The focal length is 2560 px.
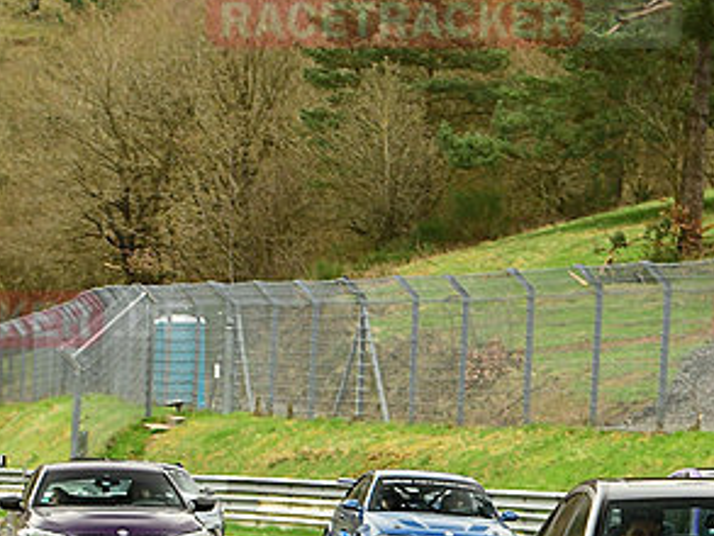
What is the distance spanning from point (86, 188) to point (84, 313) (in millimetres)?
12469

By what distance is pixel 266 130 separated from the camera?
248 feet

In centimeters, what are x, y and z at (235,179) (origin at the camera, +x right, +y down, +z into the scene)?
(-355, -259, 7517)

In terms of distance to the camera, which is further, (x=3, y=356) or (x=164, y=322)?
(x=3, y=356)

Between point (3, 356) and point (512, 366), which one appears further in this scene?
point (3, 356)

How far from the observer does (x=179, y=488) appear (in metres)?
26.5

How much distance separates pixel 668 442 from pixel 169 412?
72.7 ft

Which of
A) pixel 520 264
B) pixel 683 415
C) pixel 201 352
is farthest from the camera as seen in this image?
pixel 520 264

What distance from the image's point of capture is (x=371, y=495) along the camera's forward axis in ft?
93.8

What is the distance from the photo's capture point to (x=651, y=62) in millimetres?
73382

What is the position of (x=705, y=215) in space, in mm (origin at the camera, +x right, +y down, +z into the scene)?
(10338, -1559, 75881)

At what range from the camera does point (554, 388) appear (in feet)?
146

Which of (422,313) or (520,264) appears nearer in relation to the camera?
(422,313)

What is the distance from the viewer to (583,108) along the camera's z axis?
7546 centimetres

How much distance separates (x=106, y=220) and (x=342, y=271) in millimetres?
7573

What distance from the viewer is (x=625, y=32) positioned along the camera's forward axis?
233 feet

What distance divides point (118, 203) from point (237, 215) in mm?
3715

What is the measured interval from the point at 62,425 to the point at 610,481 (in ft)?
170

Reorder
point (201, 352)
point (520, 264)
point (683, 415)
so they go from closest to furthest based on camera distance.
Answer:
point (683, 415) < point (201, 352) < point (520, 264)

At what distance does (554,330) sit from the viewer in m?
44.2

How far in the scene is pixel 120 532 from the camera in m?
24.8

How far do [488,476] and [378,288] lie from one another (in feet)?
22.6

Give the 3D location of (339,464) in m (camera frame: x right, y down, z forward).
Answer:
(-0.33, 3.79, 49.49)
